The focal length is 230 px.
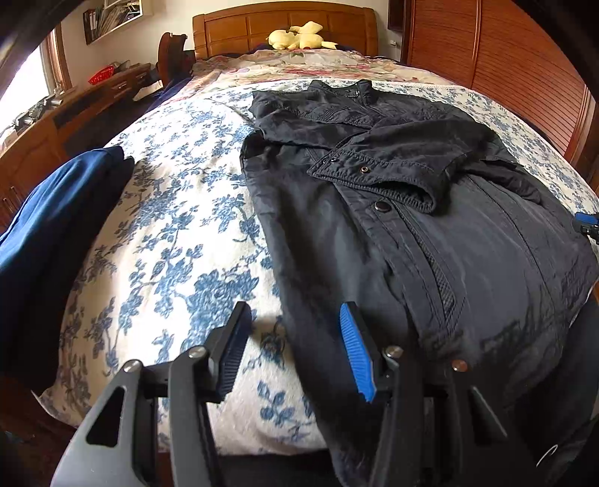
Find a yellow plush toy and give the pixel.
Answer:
[295, 36]

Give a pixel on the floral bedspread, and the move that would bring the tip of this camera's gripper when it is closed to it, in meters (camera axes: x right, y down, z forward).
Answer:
[179, 224], offset (-0.114, -0.058, 0.070)

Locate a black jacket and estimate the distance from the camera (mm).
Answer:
(393, 209), 185 mm

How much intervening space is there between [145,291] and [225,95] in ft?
2.104

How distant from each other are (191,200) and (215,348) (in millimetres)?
194

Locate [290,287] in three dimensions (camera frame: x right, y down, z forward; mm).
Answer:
(-4, 22, 130)

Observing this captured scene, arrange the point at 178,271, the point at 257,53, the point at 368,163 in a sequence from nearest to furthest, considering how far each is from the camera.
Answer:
the point at 178,271, the point at 368,163, the point at 257,53

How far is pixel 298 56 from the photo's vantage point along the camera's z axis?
3.571 feet

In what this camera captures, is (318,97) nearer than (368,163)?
No

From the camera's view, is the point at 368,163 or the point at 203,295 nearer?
the point at 203,295

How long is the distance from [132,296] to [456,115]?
0.624 meters

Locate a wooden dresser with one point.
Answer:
[56, 124]

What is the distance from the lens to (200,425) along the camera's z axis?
0.140 feet

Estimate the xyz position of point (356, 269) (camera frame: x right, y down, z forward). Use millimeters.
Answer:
(37, 13, 143)

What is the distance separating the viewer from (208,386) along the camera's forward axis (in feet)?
0.203

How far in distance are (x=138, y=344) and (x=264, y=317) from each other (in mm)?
93

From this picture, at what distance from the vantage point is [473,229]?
0.156m

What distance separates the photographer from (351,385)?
0.102 m

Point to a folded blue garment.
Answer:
(49,232)

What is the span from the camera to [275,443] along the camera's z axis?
0.094m

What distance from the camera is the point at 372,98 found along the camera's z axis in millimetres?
447

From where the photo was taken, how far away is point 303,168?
0.247m
